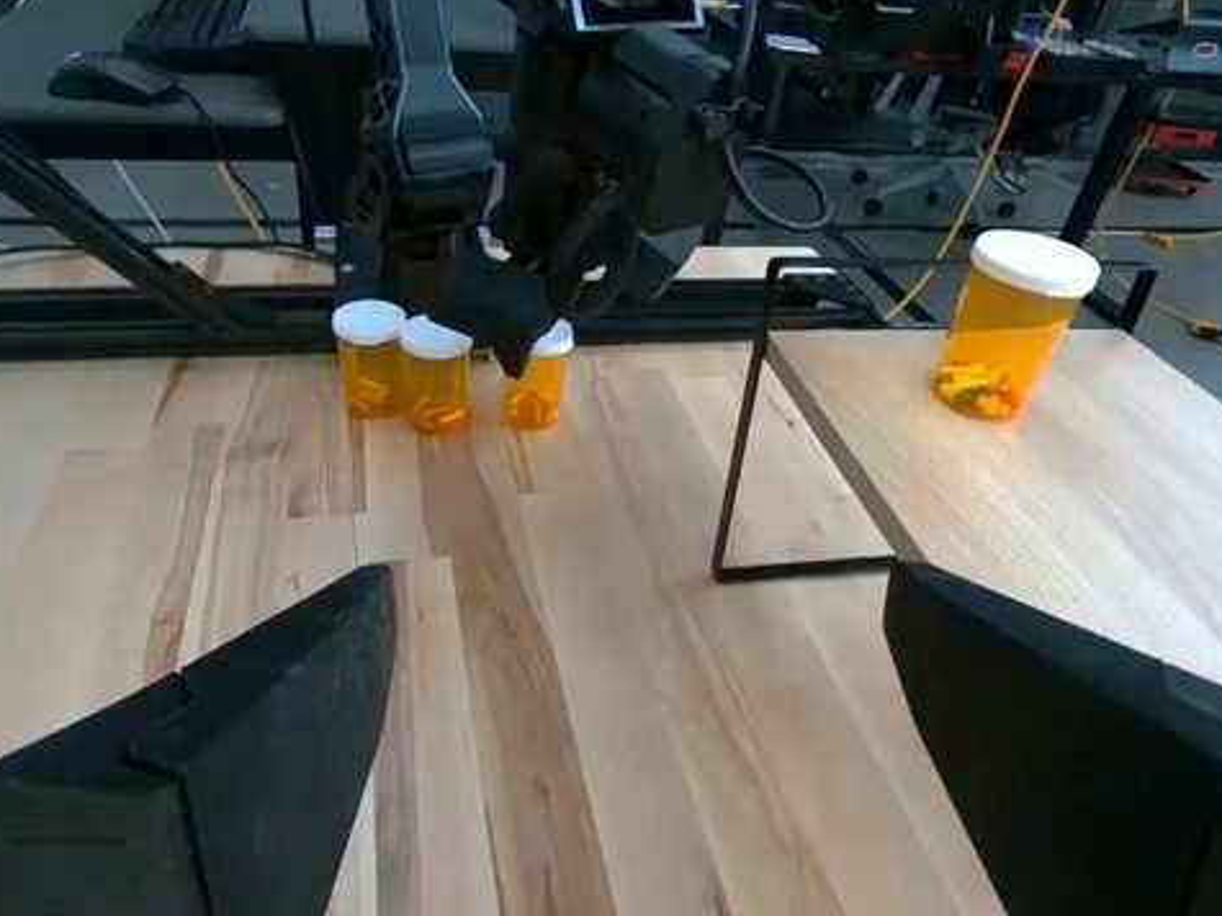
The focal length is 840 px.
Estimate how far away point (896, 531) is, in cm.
28.3
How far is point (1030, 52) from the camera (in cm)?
213.3
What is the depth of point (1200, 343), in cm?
264.2
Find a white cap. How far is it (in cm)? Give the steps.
Position in the image: (1025, 258)
Opposite edges: (973, 247), (1098, 279)
Span in the image = √((1098 − 973)² + (279 − 247)²) = 129 px
Physical span ≈ 4.6 cm
Depth = focal length × physical span / span in the image = 840 × 4.6 / 129 = 30.0 cm
